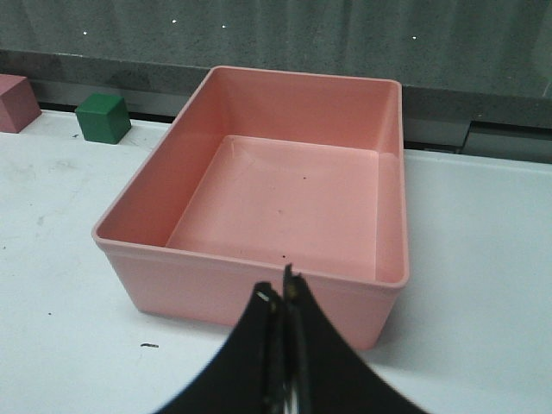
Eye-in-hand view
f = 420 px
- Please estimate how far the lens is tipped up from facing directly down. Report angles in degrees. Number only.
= 46
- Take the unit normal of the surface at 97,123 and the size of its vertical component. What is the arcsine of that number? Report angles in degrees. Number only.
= 6
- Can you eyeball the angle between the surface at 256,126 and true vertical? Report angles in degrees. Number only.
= 2
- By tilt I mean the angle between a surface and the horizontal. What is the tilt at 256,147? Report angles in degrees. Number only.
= 0
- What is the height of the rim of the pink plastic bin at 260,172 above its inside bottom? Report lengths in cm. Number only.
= 10
